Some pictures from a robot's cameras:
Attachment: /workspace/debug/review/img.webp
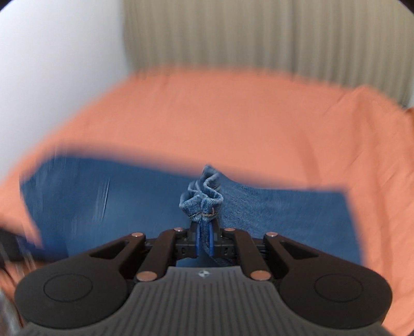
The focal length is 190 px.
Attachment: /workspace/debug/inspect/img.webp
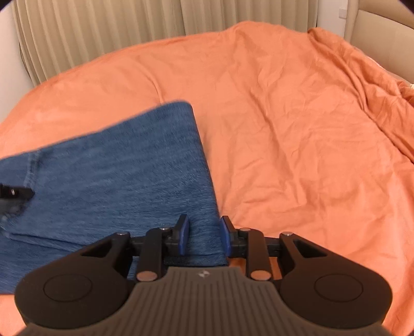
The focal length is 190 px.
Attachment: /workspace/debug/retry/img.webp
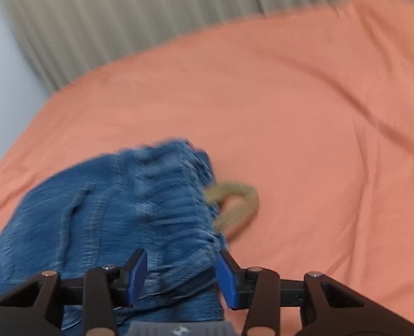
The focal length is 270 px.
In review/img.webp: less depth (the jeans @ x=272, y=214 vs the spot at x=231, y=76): jeans @ x=272, y=214
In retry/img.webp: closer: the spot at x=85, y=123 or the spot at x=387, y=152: spot at x=387, y=152
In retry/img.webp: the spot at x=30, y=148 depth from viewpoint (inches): 23
